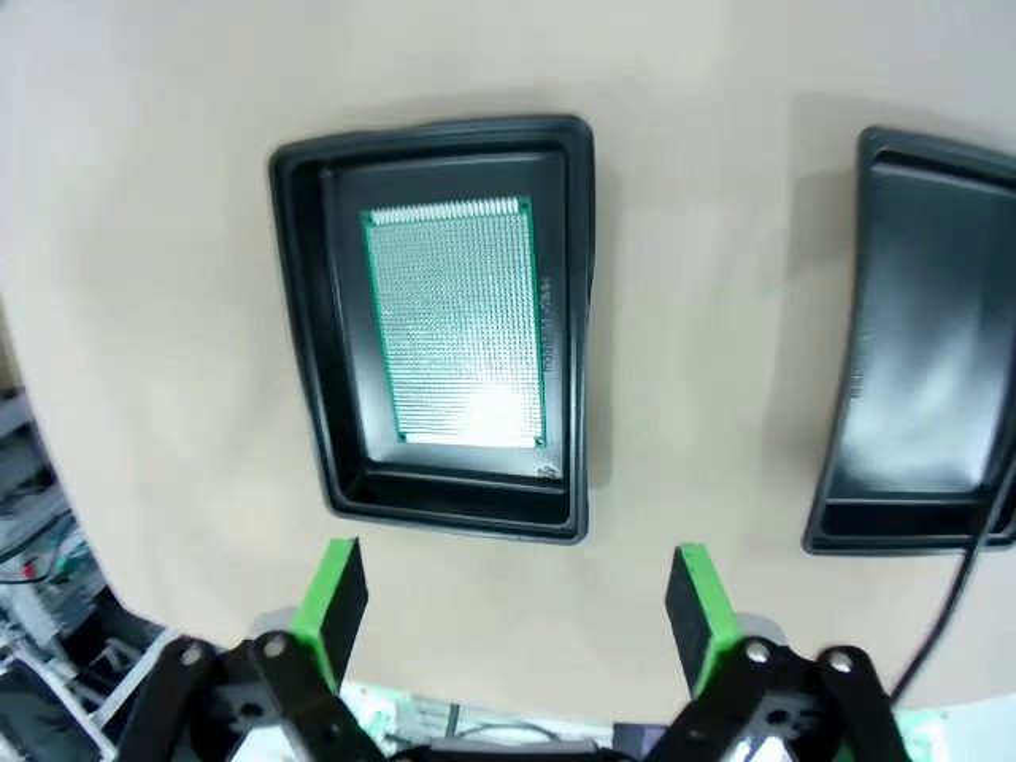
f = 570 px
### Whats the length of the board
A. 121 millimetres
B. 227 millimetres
A.

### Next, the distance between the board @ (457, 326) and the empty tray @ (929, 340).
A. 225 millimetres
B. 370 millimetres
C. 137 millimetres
A.

